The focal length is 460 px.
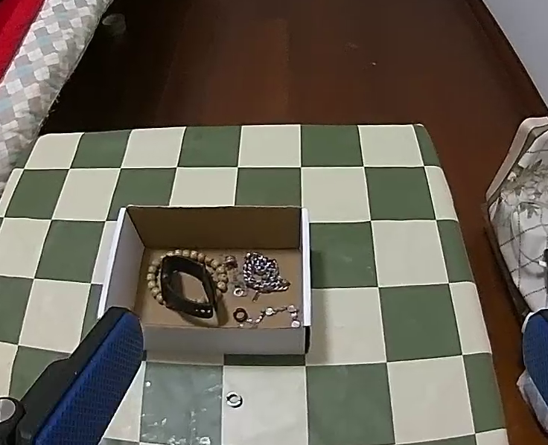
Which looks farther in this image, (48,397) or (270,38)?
(270,38)

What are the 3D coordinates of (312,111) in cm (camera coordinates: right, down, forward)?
(10.5, -31.2, 126.3)

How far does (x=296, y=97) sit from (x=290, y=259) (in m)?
0.912

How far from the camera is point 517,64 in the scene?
128.3 centimetres

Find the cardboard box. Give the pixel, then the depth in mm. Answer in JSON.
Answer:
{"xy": [306, 271], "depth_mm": 396}

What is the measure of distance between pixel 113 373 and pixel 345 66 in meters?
1.407

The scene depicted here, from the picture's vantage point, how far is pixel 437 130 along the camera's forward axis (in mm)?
1216

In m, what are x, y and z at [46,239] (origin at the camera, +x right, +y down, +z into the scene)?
(-0.277, 0.025, 0.510)

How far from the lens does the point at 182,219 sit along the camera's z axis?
45.3 centimetres

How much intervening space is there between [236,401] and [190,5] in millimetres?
1612

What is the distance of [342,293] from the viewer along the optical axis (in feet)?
1.513

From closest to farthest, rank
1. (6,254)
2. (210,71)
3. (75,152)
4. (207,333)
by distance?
(207,333), (6,254), (75,152), (210,71)

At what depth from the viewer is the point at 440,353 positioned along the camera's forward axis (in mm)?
417

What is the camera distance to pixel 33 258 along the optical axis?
1.622 ft

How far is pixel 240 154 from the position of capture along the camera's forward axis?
57.2cm

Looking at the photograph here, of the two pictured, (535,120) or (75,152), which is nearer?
(75,152)

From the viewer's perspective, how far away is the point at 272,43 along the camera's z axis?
145.9cm

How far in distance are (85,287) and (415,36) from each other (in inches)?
56.44
